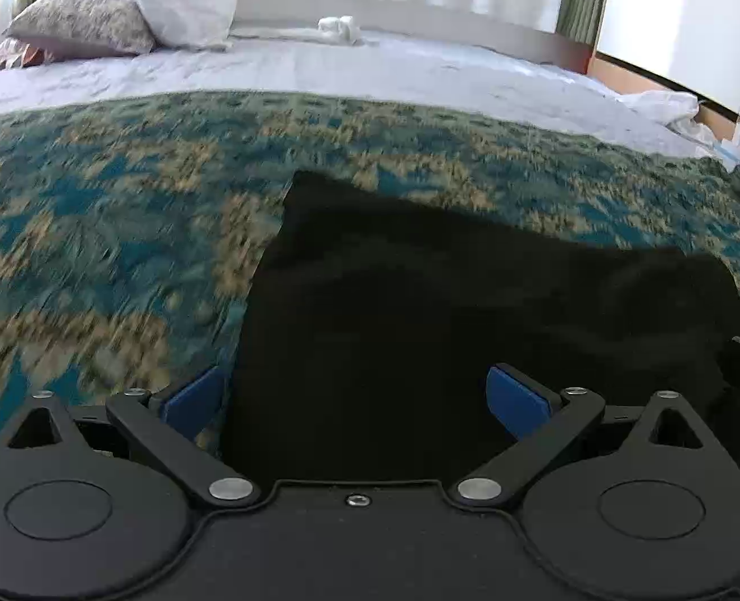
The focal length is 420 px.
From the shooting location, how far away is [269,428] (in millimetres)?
136

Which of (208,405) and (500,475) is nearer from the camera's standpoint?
(500,475)

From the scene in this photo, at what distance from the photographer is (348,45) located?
0.980 metres

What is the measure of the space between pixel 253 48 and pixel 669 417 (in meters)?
1.008

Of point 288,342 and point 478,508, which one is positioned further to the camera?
point 288,342

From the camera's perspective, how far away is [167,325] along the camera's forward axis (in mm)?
181

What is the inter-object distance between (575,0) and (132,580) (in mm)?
2013

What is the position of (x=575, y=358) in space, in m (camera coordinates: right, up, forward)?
(0.089, -0.027, 0.168)

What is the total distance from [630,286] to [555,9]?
69.68 inches

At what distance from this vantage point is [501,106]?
631mm

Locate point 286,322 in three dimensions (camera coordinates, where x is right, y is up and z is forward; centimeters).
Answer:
(-3.4, -0.9, 17.0)

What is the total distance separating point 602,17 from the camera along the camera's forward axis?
1.234 meters

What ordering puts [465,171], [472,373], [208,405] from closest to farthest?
[208,405]
[472,373]
[465,171]

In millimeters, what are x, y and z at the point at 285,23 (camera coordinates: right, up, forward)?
(-303, 991, 1268)

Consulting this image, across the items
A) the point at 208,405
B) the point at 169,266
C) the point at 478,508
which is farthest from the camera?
the point at 169,266

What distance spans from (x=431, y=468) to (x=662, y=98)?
1.263 meters

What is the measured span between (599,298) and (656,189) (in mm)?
391

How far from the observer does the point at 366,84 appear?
61.5 cm

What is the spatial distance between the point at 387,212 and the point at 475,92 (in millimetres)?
597

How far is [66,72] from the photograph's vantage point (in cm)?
60.3

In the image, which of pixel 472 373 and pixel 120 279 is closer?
pixel 472 373

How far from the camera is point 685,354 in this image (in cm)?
16.9

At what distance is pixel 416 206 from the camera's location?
0.229m
